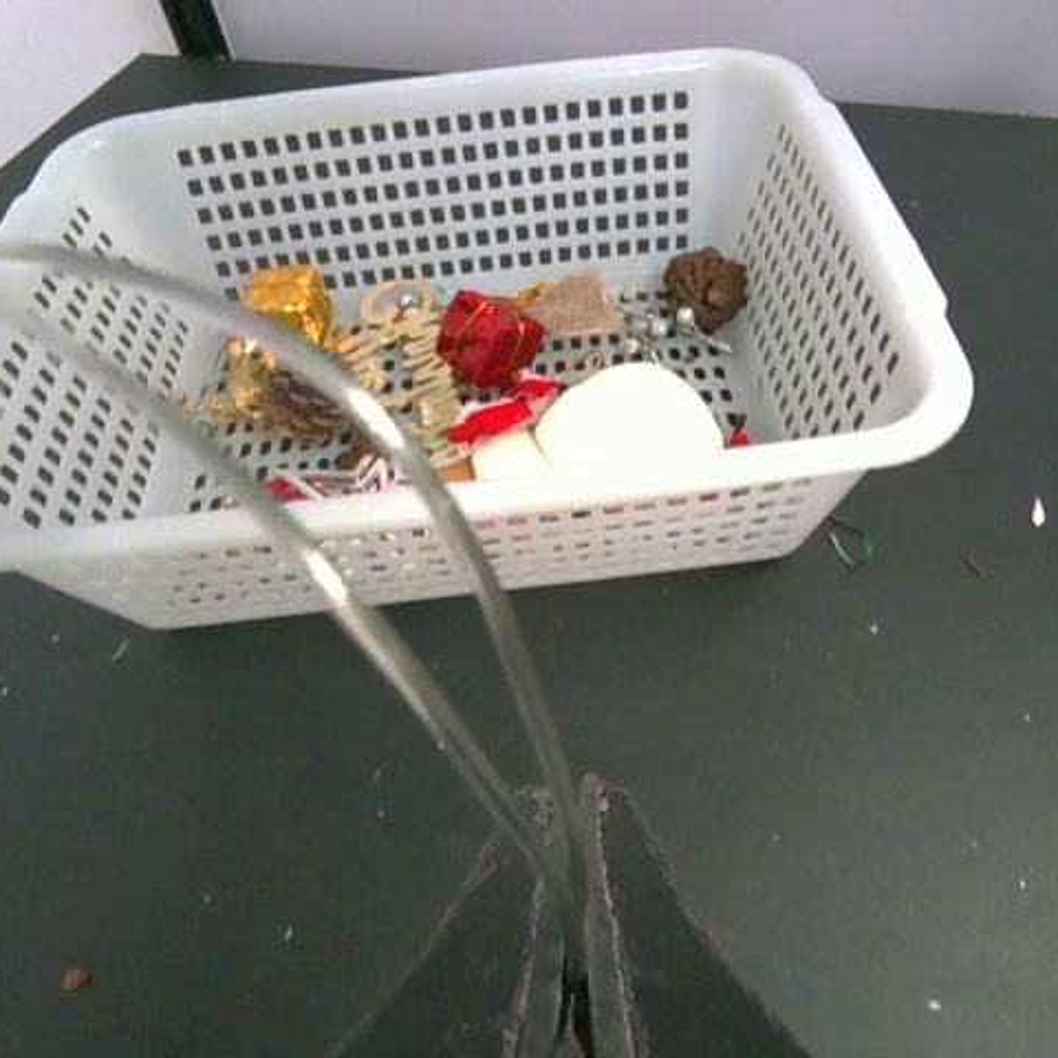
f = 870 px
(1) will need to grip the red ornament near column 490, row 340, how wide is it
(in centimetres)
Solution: 4.3 centimeters
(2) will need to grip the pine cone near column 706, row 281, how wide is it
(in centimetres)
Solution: 2.8 centimeters
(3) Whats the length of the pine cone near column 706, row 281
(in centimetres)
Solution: 3.9 centimeters
